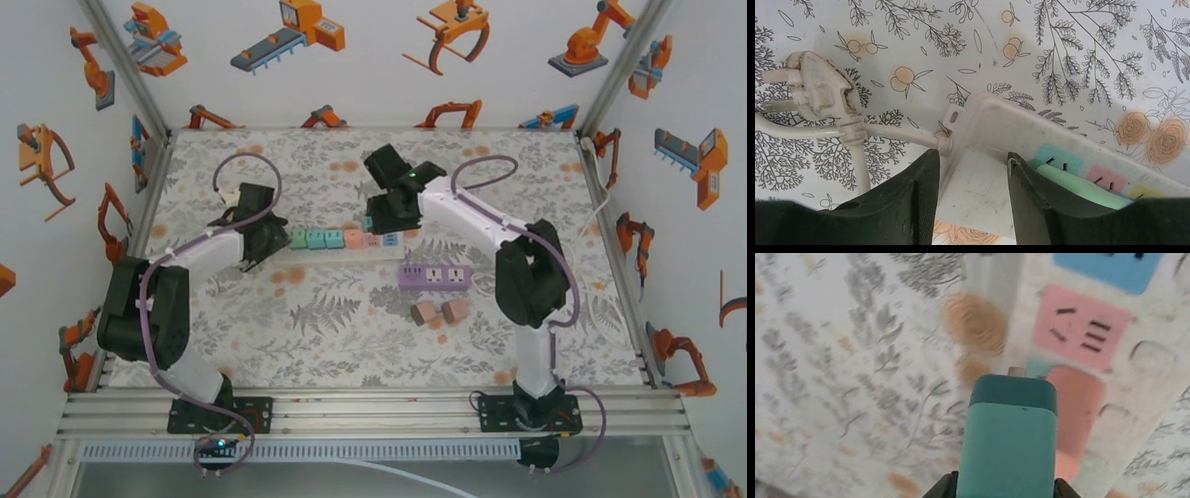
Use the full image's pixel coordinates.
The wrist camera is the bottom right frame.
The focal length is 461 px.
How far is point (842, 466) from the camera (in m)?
0.496
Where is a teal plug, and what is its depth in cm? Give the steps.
Pixel: (1005, 465)
Edge pixels: (959, 471), (1053, 480)
Apparent size = sqrt((1053 - 959)^2 + (480 - 471)^2) = 94 px
Actual size ≈ 2.6 cm
Distance = focal length * actual size / apparent size = 461 * 2.6 / 94 = 12.8 cm
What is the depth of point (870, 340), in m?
0.295
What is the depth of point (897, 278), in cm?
24.2
